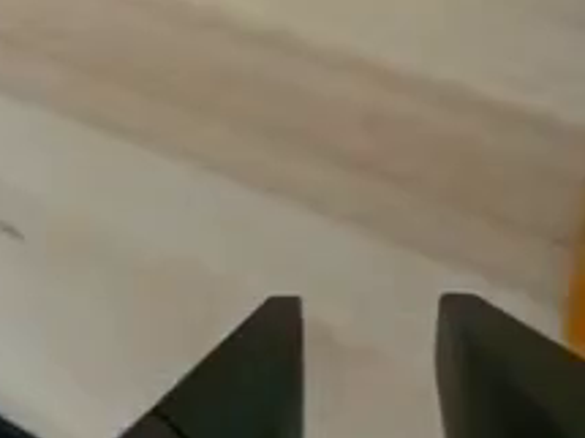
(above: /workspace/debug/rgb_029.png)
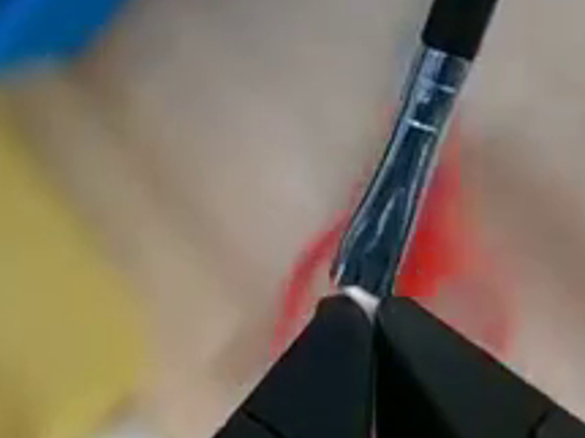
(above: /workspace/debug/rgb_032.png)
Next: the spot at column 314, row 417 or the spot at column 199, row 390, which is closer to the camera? It looks like the spot at column 314, row 417 is nearer.
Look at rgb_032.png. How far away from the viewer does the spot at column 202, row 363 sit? About 24.5 cm from the camera.
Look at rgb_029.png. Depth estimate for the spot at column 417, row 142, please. The spot at column 417, row 142 sits about 13.1 cm away.
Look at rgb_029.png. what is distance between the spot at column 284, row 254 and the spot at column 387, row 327 I'd say 2.1 cm.
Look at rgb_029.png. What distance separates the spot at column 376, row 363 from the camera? About 14.4 cm from the camera.
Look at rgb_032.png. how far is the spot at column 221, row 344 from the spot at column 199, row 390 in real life Roughly 1.5 cm.
